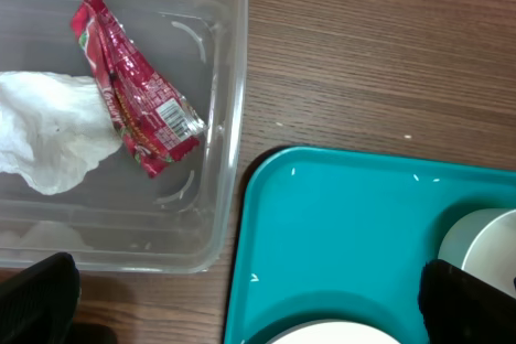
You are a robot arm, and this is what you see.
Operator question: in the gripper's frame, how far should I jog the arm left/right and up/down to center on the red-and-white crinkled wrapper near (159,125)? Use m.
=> It's 0.071 meters to the left and 0.036 meters down.
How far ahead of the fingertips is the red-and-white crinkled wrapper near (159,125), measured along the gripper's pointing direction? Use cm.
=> Around 18.7 centimeters forward.
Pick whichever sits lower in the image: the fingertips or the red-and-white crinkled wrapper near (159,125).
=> The fingertips are lower in the image.
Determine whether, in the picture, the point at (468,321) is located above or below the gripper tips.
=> The point at (468,321) appears below the gripper tips in the picture.
